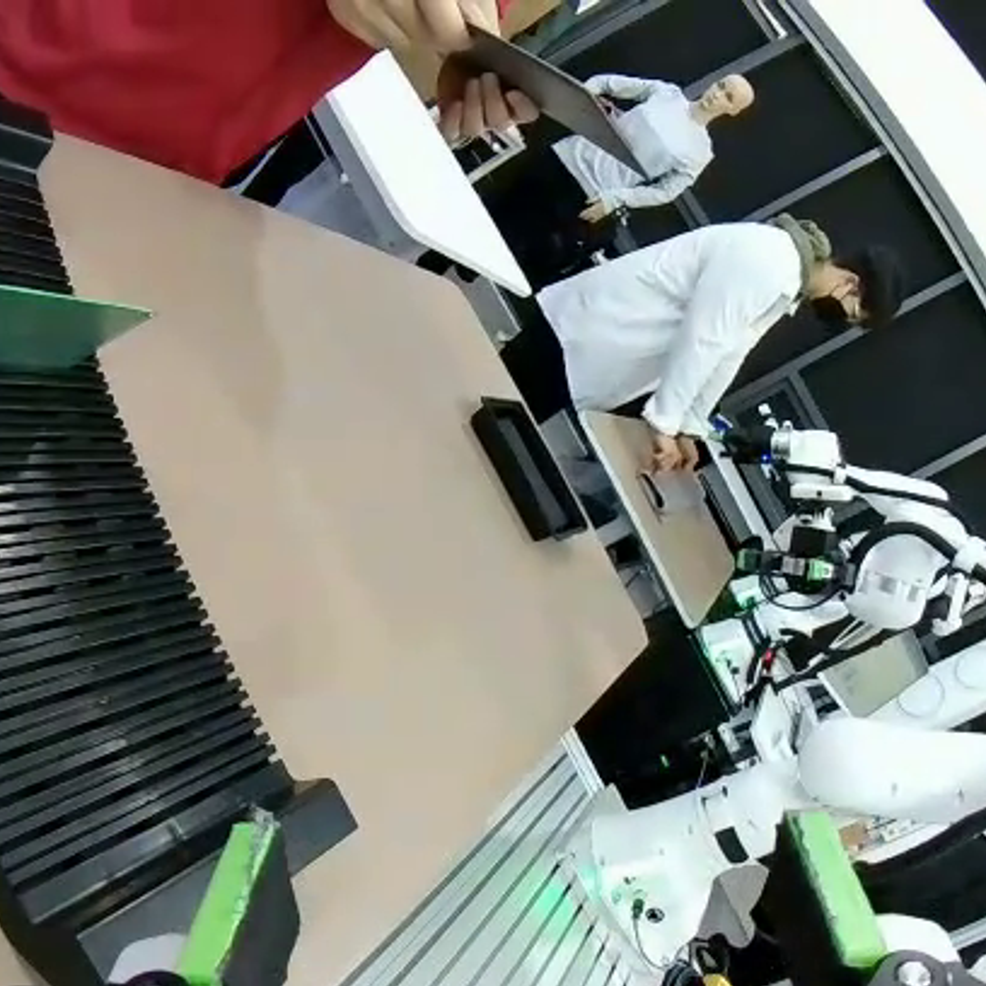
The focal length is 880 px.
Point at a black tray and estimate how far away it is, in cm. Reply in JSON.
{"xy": [508, 436], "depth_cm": 106.2}
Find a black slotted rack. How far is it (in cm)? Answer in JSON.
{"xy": [95, 750], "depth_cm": 32.6}
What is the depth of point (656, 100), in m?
2.989
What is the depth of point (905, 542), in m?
1.113
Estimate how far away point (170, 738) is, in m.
0.368
